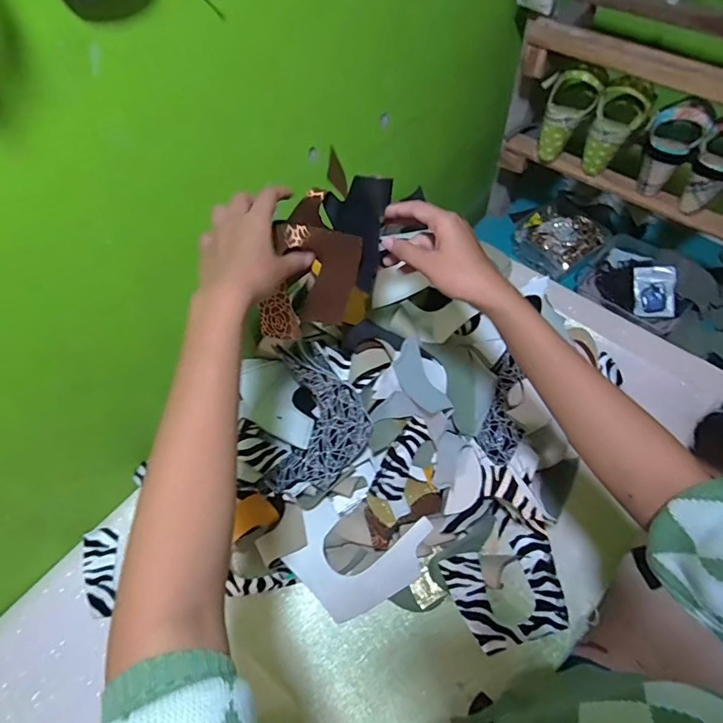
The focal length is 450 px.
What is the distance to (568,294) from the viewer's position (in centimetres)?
81.6

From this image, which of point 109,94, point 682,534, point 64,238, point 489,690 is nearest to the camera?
point 682,534

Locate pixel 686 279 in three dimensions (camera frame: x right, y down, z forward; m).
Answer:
(0.656, -0.166, 0.910)

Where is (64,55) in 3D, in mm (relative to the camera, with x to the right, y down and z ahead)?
(-218, -225, 331)

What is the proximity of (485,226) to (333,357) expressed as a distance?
27.52 inches

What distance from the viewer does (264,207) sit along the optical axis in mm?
396

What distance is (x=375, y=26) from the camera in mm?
548

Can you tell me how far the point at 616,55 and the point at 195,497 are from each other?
2.785 feet

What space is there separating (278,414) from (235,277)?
0.309 m

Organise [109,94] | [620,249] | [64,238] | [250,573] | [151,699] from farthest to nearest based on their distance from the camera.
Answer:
[620,249] > [250,573] > [64,238] > [109,94] > [151,699]

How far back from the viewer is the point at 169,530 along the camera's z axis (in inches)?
9.96

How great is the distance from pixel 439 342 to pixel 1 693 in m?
0.740

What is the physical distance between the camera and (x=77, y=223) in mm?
412

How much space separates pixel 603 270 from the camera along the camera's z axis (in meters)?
0.964

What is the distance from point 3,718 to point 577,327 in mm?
991

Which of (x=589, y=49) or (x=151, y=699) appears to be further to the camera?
(x=589, y=49)

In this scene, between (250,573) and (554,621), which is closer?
(554,621)

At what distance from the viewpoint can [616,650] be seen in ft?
3.850

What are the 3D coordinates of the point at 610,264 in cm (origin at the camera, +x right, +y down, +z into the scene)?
(53.7, -21.0, 97.3)

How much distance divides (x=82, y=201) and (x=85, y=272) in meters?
0.069

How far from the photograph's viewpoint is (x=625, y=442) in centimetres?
36.2

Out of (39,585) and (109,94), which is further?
(39,585)

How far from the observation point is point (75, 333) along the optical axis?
1.519ft
